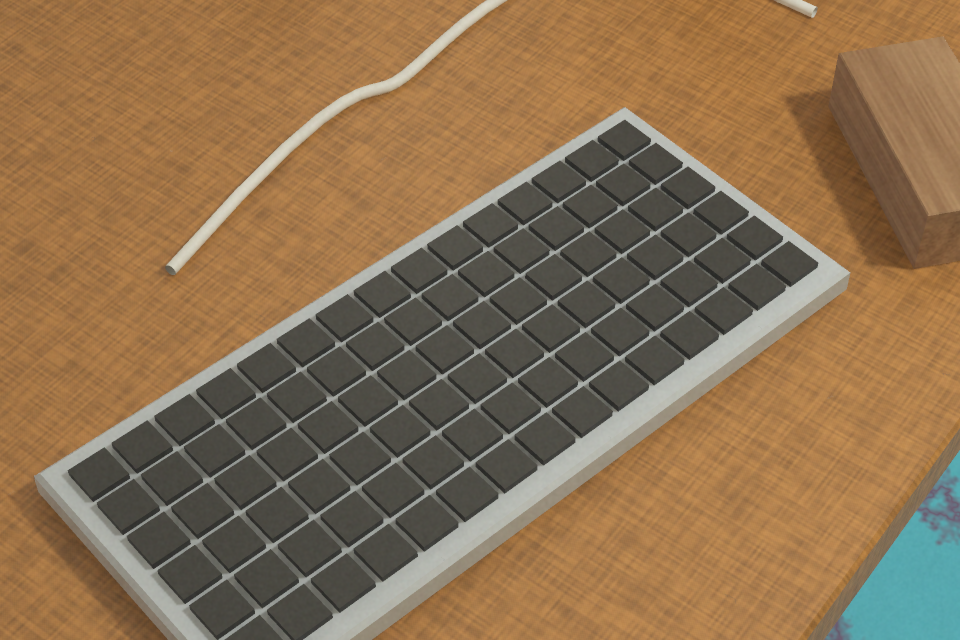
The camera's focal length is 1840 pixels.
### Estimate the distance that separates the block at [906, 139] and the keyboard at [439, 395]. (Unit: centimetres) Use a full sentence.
From the block at [906, 139] to the keyboard at [439, 395] it is 22.8 cm.

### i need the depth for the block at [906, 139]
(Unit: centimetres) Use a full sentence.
Measured from the camera, the block at [906, 139] is 76.0 cm away.

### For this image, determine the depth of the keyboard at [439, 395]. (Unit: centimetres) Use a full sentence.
Measured from the camera, the keyboard at [439, 395] is 69.1 cm away.

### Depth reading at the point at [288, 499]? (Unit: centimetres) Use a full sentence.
The point at [288, 499] sits 66.0 cm from the camera.

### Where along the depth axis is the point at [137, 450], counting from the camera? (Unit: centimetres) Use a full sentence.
The point at [137, 450] is at a depth of 67.5 cm.

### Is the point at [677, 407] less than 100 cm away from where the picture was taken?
Yes.

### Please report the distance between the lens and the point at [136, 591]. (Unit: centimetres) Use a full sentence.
Relative to the camera, the point at [136, 591] sits at a depth of 64.0 cm.

